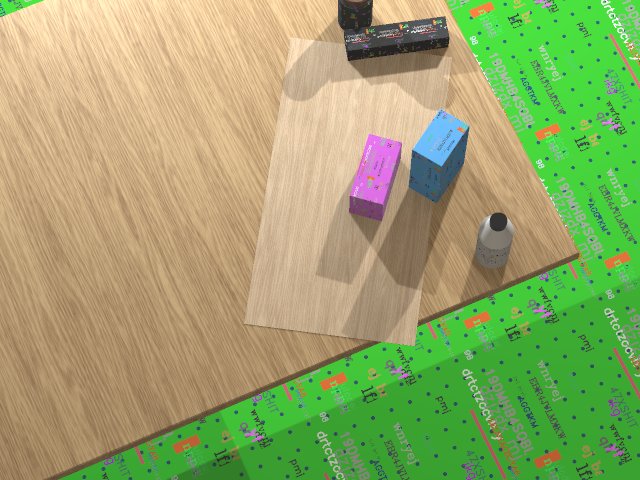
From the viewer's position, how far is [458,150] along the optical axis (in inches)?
137.63

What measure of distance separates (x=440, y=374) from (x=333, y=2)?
0.950 meters

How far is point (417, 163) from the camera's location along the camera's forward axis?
348.4 cm

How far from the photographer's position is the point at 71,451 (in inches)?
134.40

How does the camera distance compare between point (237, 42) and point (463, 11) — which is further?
point (463, 11)

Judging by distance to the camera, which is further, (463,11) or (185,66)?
(463,11)

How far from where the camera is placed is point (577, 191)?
4.463m

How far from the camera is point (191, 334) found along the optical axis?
3493mm

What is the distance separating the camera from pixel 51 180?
3604 mm

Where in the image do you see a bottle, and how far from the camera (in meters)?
(494,240), 3.436 meters

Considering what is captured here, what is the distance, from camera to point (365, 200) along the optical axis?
11.504 ft

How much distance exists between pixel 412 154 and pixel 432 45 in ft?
1.008

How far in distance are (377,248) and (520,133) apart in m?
1.057

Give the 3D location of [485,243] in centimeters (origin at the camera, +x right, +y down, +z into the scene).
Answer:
(28.3, 0.6, 345.0)

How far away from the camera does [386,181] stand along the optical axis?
3.519 meters

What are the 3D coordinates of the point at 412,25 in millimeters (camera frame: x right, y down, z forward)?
(169, -391, 3674)

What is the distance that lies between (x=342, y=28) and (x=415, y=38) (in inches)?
5.56

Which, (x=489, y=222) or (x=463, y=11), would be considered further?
(x=463, y=11)
